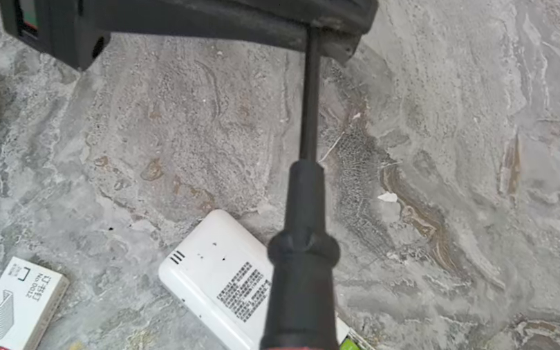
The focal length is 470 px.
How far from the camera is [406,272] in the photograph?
28.4 cm

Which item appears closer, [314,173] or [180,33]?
[314,173]

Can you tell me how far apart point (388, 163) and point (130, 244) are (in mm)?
175

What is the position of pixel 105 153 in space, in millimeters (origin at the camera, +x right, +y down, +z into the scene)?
(-115, -13, 309)

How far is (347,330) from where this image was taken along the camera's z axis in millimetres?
254

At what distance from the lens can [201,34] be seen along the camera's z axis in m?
0.135

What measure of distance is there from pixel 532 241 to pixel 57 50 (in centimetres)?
29.0

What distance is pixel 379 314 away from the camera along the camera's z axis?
0.272 meters

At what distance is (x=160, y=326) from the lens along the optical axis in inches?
10.33

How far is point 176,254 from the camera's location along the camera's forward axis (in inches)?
10.44

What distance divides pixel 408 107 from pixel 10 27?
0.863 feet

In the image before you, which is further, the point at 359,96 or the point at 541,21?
the point at 541,21

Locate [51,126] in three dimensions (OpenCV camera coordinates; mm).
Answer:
(-152, -29, 315)

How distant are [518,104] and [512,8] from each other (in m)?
0.095

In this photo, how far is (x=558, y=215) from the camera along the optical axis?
0.309 meters

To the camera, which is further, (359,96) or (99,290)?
(359,96)

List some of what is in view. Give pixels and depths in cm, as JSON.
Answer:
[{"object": "open white remote", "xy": [227, 281], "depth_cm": 25.8}]

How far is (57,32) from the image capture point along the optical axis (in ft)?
0.457
